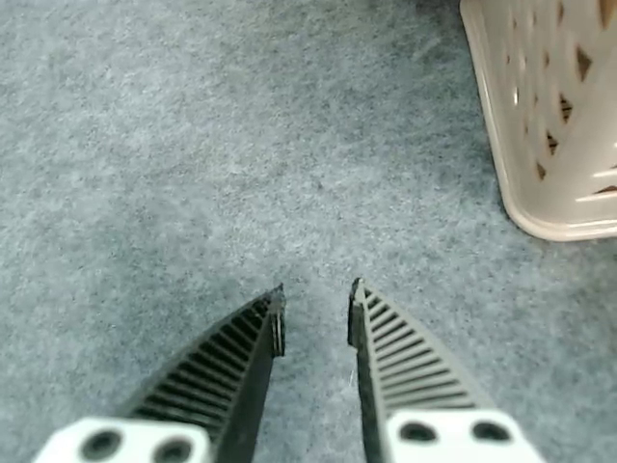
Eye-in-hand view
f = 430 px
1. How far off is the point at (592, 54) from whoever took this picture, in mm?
91mm
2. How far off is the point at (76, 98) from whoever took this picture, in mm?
254mm
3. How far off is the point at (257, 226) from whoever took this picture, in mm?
188mm
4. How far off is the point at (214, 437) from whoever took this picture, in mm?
78mm
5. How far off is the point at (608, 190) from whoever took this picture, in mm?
132mm
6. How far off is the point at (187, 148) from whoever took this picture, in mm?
218mm
